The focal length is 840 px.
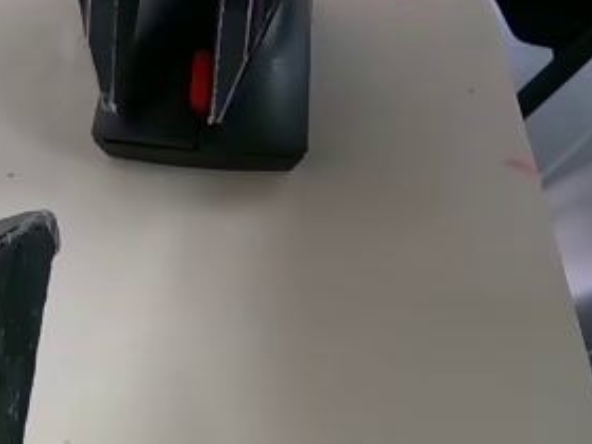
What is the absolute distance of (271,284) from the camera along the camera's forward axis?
8.01 inches

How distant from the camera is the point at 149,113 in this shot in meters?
0.225

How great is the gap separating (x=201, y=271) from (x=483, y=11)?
15.3cm

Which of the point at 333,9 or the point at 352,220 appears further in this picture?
the point at 333,9

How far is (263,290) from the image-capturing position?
20.2cm

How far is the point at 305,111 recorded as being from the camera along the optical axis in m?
0.235

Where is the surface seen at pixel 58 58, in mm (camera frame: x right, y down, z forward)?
(-76, -53, 260)

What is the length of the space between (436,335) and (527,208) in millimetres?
52

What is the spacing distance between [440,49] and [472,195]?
0.068 meters

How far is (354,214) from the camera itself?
0.220m

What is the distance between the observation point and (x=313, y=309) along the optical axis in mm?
199

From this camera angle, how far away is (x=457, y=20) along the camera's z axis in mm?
288

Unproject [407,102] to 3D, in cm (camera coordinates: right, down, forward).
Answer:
(3.4, -3.7, 25.4)

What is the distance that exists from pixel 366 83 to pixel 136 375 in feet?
0.401

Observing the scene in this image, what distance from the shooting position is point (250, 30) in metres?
0.206

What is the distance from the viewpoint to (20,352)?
91mm

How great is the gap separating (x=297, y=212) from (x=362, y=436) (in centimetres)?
6.4

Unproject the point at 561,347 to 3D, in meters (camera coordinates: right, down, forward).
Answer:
(0.062, 0.029, 0.197)

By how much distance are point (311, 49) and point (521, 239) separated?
9.6 cm
